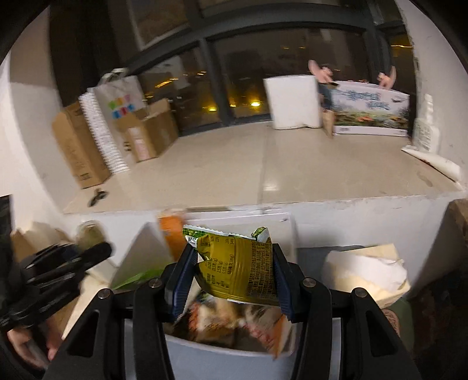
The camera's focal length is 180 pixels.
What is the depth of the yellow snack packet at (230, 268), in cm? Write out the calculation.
Physical size ≈ 4.4 cm
Edges: (197, 266), (273, 271)
Apparent size = sqrt((273 - 197)^2 + (271 - 266)^2) = 76 px
Depth = focal length * physical size / apparent size = 180 * 4.4 / 76 = 10.4 cm
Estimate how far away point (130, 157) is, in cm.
65.8
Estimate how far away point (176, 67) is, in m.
0.616
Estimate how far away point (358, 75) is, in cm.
46.4
